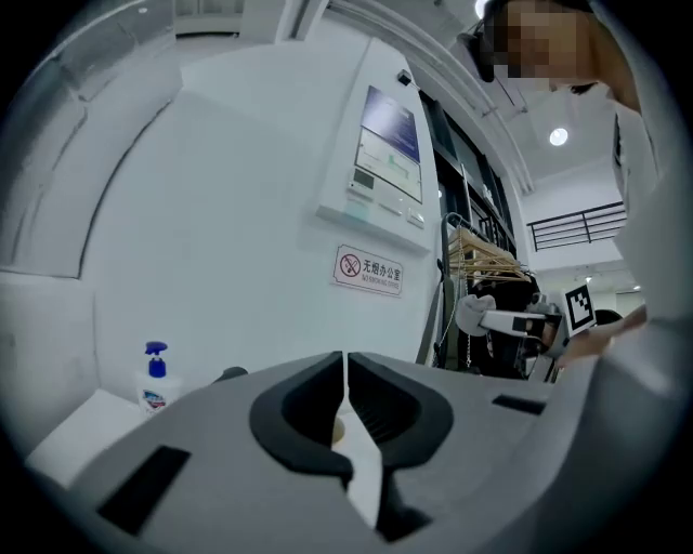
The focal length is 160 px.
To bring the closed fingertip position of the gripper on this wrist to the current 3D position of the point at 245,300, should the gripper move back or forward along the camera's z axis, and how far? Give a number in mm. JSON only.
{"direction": "forward", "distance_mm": 217}

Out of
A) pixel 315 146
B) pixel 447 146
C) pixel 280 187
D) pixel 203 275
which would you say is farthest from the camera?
pixel 447 146

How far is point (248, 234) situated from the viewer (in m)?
0.345

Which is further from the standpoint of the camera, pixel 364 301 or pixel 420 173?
pixel 420 173

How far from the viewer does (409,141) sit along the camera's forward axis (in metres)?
0.608

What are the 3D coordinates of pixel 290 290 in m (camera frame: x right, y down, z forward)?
(-0.127, 0.041, 0.377)

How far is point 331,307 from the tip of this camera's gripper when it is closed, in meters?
0.313

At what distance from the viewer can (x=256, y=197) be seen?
14.13 inches

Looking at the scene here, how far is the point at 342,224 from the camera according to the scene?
0.459 m

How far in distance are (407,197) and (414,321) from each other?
1.470 ft

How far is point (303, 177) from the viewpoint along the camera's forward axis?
41.9 cm

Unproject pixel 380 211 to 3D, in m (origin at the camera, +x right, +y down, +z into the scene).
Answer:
(0.109, -0.187, 0.466)

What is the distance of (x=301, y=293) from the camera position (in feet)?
1.274

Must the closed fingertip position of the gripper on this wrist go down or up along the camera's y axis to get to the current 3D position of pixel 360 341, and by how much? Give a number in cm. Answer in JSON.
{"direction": "down", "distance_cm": 14.0}

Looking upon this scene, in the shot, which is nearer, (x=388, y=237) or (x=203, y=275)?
(x=203, y=275)

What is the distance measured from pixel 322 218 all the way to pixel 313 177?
0.423 feet

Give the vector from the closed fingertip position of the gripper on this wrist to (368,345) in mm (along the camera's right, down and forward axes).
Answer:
(64, 159, 342)

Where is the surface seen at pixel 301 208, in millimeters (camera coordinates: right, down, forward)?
(-114, -175, 411)

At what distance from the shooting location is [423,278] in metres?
0.582

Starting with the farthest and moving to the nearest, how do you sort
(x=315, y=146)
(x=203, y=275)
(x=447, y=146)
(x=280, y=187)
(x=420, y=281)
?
(x=447, y=146)
(x=420, y=281)
(x=315, y=146)
(x=280, y=187)
(x=203, y=275)

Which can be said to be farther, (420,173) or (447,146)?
(447,146)

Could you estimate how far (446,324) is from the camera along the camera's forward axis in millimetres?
492

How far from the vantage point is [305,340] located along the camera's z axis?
376 millimetres

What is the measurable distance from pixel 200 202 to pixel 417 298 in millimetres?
713

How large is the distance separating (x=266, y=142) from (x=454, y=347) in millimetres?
876

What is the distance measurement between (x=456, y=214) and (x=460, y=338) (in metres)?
0.529

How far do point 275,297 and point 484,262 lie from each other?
0.836 metres
